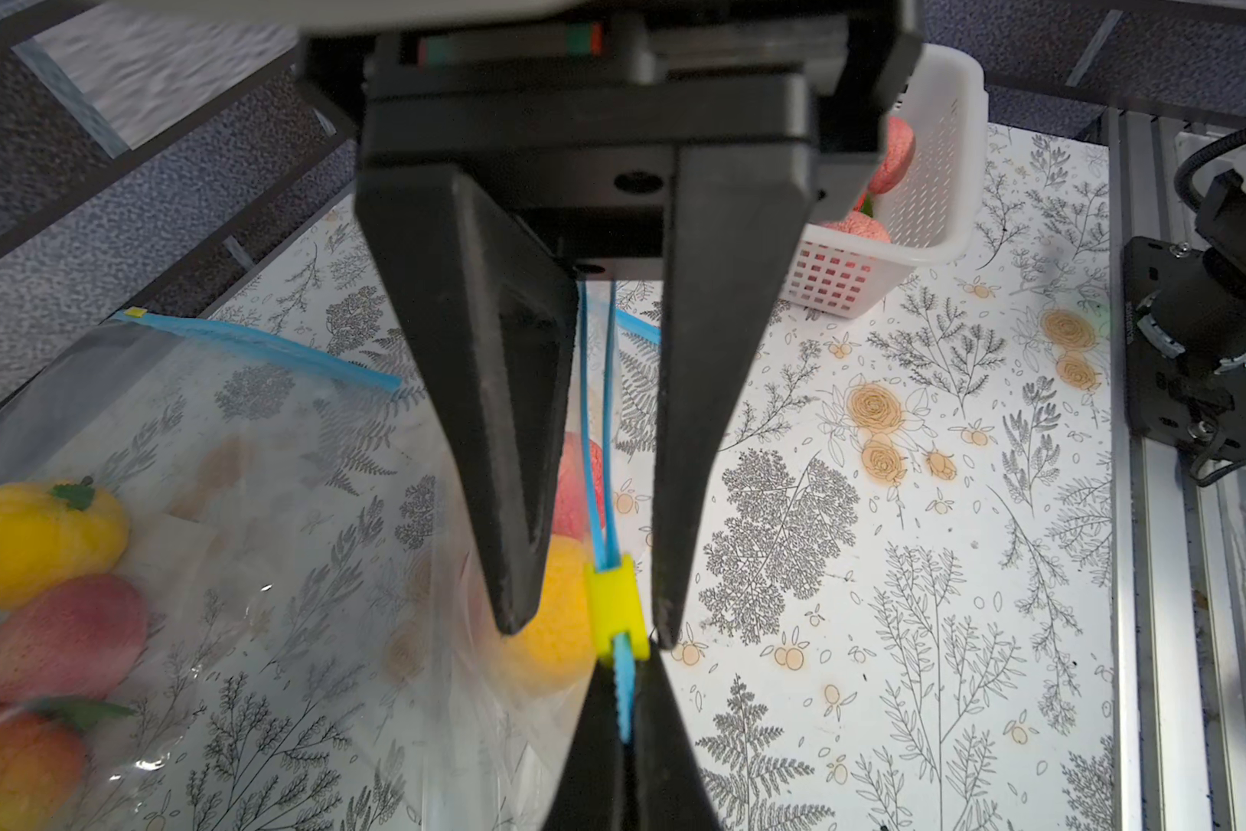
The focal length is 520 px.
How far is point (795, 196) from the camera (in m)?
0.066
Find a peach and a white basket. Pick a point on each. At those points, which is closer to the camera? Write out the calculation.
Peach: pixel (64, 647), depth: about 26.9 cm
White basket: pixel (845, 273), depth: about 36.9 cm
Compare the depths: 26.9 < 36.9
Answer: peach
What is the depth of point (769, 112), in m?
0.067
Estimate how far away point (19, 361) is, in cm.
39.3
